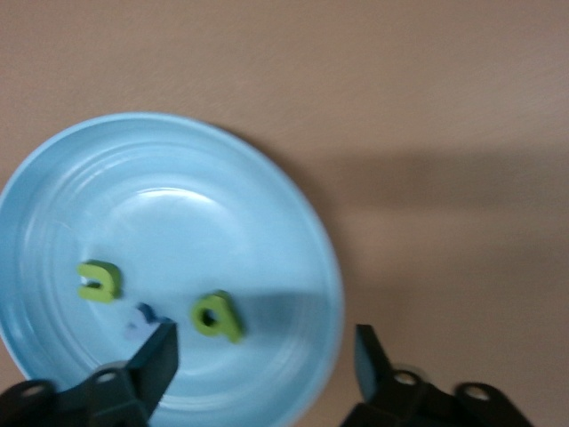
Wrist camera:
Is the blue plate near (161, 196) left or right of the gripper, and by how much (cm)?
Looks like 6.1 cm to the left.
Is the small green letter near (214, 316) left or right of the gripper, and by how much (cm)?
Looks like 3.3 cm to the left.
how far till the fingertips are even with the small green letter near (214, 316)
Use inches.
Around 1.5 in to go.
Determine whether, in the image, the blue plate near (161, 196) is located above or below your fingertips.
The blue plate near (161, 196) appears above the fingertips in the image.
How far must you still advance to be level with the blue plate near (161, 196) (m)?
0.037 m along the approach axis.
